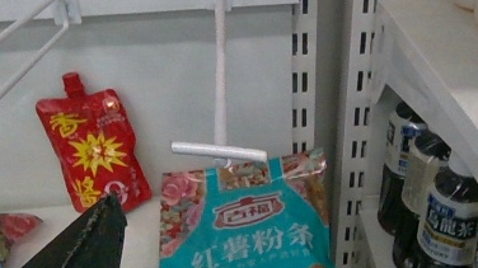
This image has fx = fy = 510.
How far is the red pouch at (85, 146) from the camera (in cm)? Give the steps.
Physical size ≈ 8.6 cm
Edges: (59, 157), (132, 129)
Apparent size = √((132 − 59)² + (157 − 129)²) = 78 px
Distance from the camera = focal length × physical size ÷ apparent size = 510 × 8.6 ÷ 78 = 56.2 cm
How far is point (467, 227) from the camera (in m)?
0.448
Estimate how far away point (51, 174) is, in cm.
59.7
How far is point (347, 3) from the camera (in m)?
0.564
